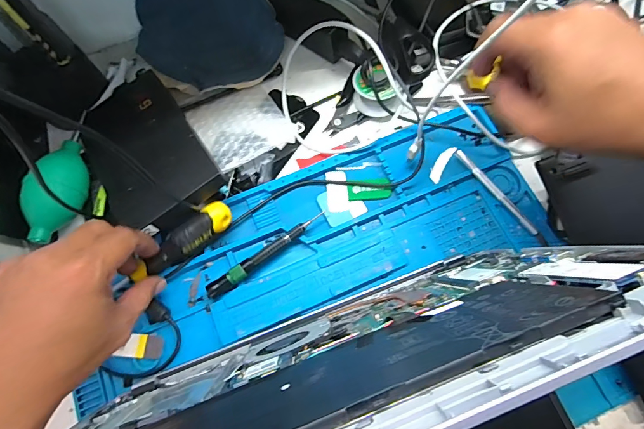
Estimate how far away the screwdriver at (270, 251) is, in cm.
35.5
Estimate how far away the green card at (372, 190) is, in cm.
38.1
